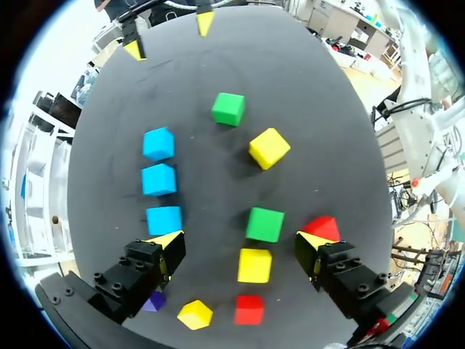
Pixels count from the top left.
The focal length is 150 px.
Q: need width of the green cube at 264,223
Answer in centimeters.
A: 3.3
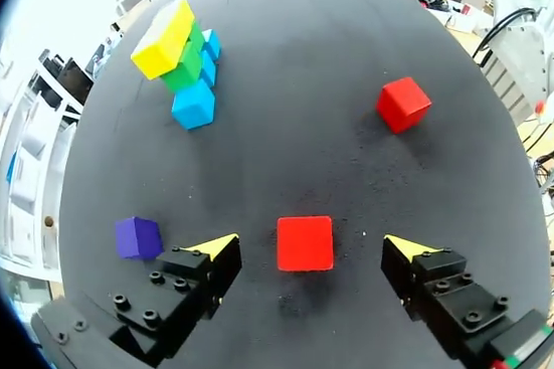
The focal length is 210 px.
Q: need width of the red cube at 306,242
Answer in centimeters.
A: 3.0
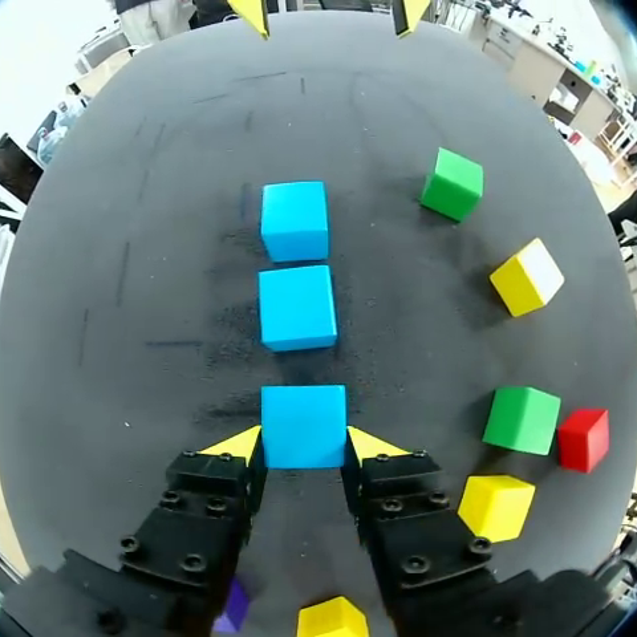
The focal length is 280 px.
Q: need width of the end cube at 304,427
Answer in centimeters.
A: 3.2
